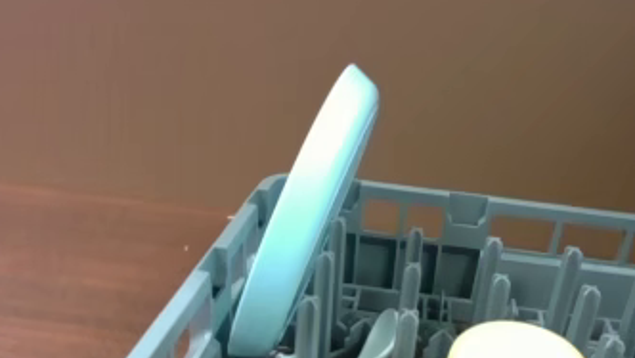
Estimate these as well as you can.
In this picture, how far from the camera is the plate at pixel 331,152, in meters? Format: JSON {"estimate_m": 0.285}
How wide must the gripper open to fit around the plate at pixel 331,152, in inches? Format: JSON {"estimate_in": 1.0}
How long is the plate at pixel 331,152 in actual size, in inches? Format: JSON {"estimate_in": 5.9}
